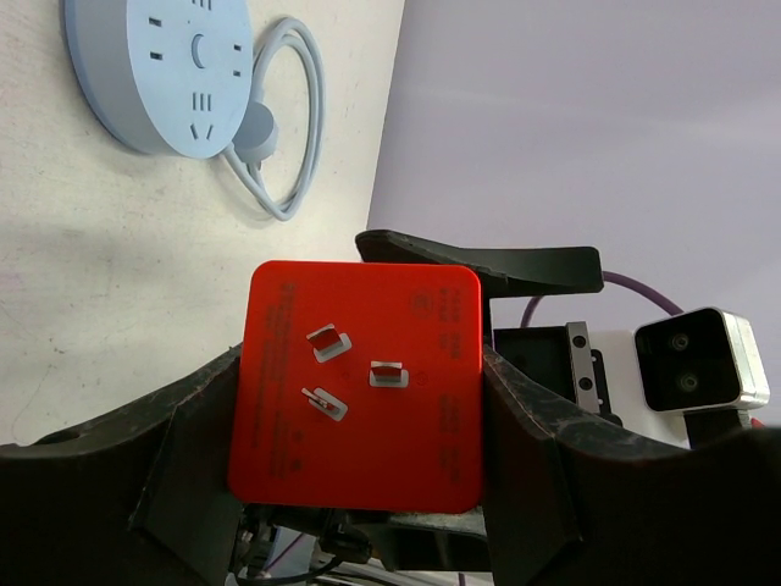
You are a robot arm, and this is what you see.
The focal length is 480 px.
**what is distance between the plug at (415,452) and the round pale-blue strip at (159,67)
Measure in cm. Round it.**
19 centimetres

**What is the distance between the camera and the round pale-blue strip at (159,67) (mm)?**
201 millimetres

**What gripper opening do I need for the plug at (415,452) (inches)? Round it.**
2 inches

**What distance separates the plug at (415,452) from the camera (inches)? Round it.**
4 inches

